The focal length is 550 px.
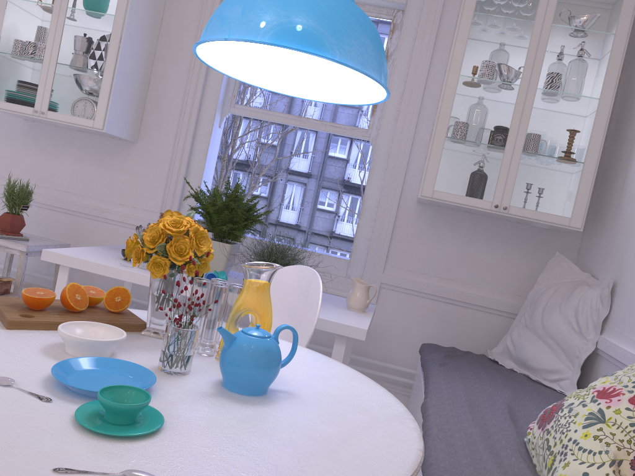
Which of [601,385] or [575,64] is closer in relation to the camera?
[601,385]

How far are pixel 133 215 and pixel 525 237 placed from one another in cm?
239

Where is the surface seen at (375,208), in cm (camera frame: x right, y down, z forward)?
(35, -18, 331)

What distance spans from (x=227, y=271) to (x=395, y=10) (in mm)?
1901

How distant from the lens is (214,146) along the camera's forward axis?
3564 mm

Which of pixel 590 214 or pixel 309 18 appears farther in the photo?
pixel 590 214

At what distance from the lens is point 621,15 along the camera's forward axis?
8.80ft

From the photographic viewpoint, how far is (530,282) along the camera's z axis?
3144 mm

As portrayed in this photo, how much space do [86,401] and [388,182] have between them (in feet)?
8.20

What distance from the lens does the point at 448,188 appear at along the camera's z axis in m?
2.82

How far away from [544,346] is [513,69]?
1.38 meters

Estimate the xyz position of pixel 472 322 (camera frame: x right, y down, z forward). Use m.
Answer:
(0.90, 0.49, 3.20)

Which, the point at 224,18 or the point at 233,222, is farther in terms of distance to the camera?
the point at 233,222

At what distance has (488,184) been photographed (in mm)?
2792

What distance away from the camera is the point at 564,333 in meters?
2.60

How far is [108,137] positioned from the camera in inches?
139

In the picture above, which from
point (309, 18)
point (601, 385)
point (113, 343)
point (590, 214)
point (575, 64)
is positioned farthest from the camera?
point (590, 214)

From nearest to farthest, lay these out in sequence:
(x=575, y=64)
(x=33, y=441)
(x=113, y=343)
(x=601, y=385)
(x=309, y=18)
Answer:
1. (x=33, y=441)
2. (x=113, y=343)
3. (x=309, y=18)
4. (x=601, y=385)
5. (x=575, y=64)

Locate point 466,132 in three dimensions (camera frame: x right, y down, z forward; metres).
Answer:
(0.76, -0.54, 2.80)

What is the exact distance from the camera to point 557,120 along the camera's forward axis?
8.97ft

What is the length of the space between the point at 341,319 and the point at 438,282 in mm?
1043

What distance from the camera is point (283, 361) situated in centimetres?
128

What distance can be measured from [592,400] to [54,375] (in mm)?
1248
